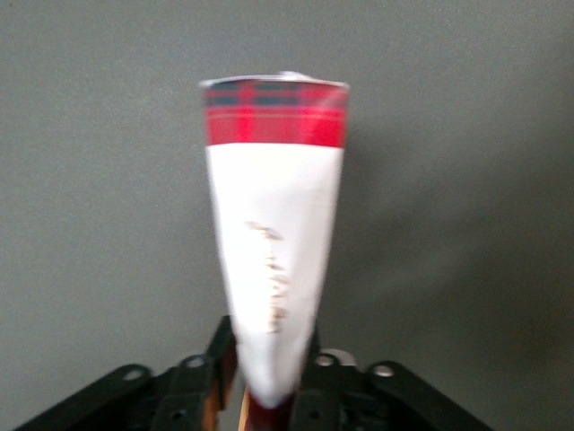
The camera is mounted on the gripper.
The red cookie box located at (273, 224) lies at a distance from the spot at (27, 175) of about 190 millimetres.
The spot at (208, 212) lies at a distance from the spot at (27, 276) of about 123 millimetres.
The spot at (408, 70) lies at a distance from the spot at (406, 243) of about 97 millimetres.
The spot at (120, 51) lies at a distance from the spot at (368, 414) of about 212 millimetres.
